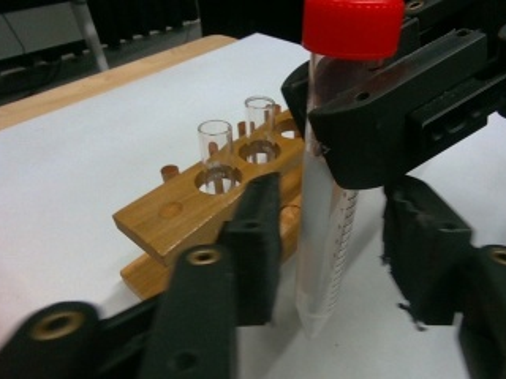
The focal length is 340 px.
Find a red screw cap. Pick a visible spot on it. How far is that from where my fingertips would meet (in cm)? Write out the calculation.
Where the fingertips would meet: pixel (331, 212), depth ≈ 11.4 cm
Red screw cap: pixel (350, 27), depth ≈ 5.9 cm
Forward = object depth - fingertip depth = 5.9 - 11.4 = -5.5 cm
Right of the fingertips ≈ -0.1 cm
Down from the fingertips ≈ -3.6 cm
Straight-line distance = √(forward² + right² + down²) = √((-5.5)² + (-0.1)² + (-3.6)²) = 6.6 cm
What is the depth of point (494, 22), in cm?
9.7
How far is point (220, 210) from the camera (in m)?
0.15
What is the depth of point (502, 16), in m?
0.10
